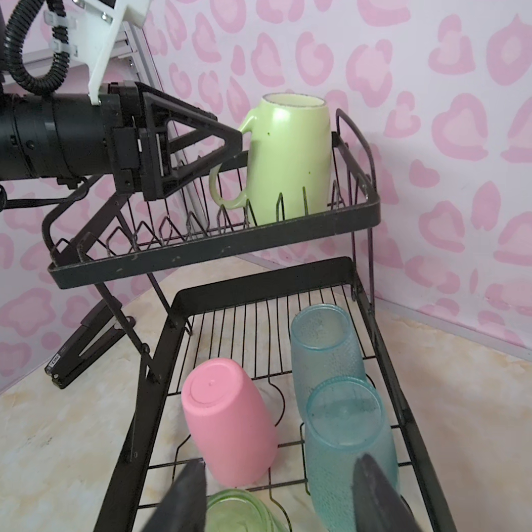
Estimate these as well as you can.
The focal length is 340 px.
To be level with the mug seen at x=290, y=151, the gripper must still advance 238 mm.
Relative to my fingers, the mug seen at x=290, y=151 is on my right.
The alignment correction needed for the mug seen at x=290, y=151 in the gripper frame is 16 mm to the right and 52 mm up.
